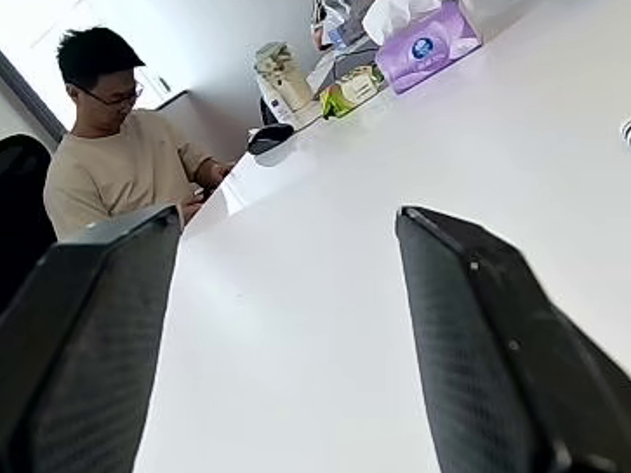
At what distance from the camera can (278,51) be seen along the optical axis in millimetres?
1130

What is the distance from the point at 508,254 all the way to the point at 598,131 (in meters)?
0.289

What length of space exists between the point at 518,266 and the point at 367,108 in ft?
2.395

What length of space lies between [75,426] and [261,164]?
2.933 ft

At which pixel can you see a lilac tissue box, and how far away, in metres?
(426, 47), 0.668 metres

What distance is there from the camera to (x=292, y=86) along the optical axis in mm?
1140

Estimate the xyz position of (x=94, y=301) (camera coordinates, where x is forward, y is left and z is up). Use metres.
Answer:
(0.066, 0.028, -0.008)

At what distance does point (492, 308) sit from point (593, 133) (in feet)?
0.991

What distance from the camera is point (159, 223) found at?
0.298 feet

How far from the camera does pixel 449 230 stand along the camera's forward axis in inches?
3.23

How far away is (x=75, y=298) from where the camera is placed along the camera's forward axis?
0.066 m

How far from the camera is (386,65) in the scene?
0.696 metres

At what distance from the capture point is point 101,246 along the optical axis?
75 millimetres

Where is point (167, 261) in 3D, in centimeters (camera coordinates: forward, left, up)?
(9.5, 2.7, -0.4)

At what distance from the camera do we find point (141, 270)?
3.20 inches
